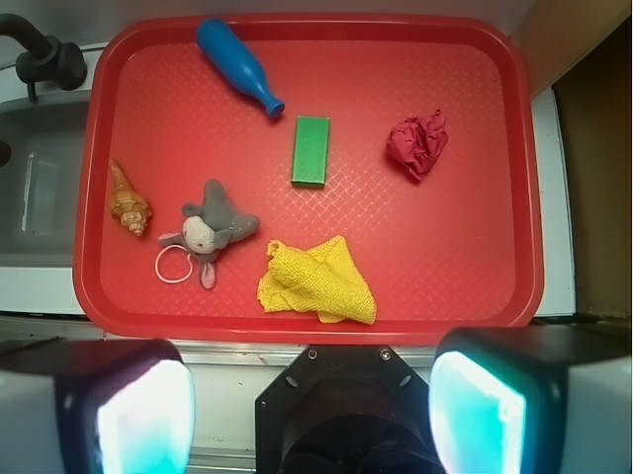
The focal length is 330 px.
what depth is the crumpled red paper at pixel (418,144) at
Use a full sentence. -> From where the picture was taken, the crumpled red paper at pixel (418,144) is about 272 mm away.
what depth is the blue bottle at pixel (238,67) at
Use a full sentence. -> From where the picture was taken, the blue bottle at pixel (238,67) is about 285 mm away.
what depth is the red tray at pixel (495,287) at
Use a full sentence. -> From where the picture was taken, the red tray at pixel (495,287) is about 285 mm away.
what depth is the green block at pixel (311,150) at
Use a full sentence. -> From where the picture was taken, the green block at pixel (311,150) is about 286 mm away.
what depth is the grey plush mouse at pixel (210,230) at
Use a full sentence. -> From where the picture was taken, the grey plush mouse at pixel (210,230) is about 262 mm away.
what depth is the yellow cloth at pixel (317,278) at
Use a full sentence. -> From where the picture was taken, the yellow cloth at pixel (317,278) is about 250 mm away.
